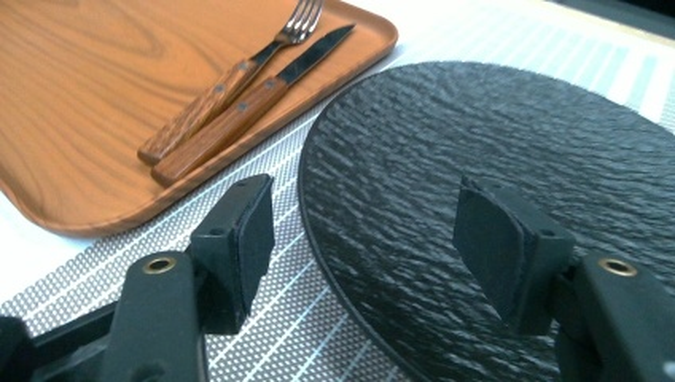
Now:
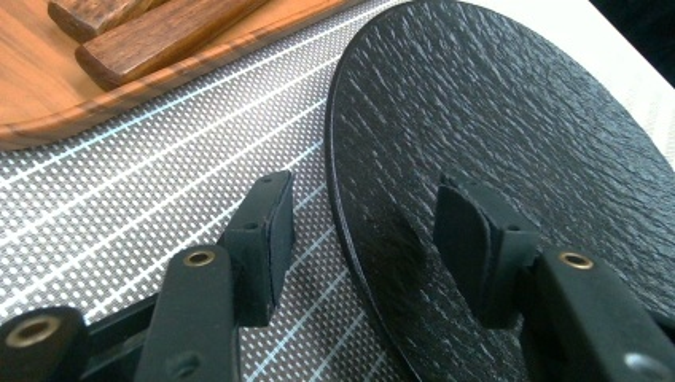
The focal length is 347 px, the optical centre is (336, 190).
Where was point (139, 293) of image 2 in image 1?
hidden
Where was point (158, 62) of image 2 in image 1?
[194, 166]
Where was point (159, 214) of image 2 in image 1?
hidden
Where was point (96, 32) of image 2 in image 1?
[160, 159]
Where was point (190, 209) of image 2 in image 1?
hidden
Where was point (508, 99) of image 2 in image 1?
[475, 121]
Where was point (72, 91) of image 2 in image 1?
[150, 196]
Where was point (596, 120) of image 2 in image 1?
[574, 114]
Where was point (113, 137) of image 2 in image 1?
[175, 217]
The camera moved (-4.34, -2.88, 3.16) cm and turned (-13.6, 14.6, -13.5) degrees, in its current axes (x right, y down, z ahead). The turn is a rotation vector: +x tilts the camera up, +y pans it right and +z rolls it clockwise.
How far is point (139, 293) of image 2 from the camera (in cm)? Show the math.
Same point in image 1: hidden, so can't triangulate
Estimated depth ≈ 8.6 cm
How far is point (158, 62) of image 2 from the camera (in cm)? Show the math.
Same point in image 1: (194, 166)
Lens distortion: small
With the camera's turn undone = (194, 166) rotated by (13.6, -14.6, 13.5) degrees = (86, 17)
Shift in x = 86 − 158 = -72 px
Pixels from centre = 86 − 336 = -250 px
Depth = (focal length × move right − pixels from centre × move ahead) ÷ shift = (347 × (-4.34) − (-250) × 3.16) ÷ (-72) = (-1505.98 − (-790)) ÷ (-72) = -715.98 ÷ (-72) = 9.9 cm
